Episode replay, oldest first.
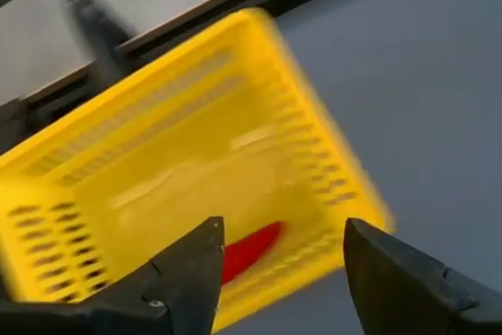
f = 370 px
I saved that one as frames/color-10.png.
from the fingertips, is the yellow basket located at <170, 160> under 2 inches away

No

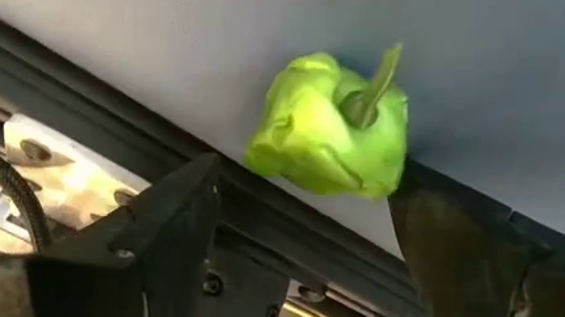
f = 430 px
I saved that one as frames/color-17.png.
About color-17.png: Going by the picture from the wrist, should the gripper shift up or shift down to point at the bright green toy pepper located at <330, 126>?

Up

